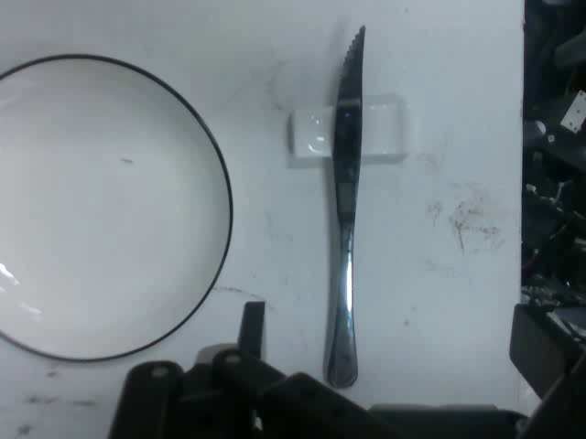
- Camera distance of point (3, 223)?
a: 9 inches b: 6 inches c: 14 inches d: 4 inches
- c: 14 inches
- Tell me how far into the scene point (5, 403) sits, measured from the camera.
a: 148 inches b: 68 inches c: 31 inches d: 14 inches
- d: 14 inches
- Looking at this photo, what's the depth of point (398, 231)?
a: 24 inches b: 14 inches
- b: 14 inches
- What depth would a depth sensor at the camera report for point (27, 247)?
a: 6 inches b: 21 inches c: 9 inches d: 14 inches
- d: 14 inches
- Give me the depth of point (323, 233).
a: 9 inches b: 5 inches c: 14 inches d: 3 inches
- c: 14 inches
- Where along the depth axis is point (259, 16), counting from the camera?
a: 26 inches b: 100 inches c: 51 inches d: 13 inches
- d: 13 inches
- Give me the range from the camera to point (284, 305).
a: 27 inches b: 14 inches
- b: 14 inches
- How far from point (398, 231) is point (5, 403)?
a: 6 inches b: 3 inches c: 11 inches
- c: 11 inches
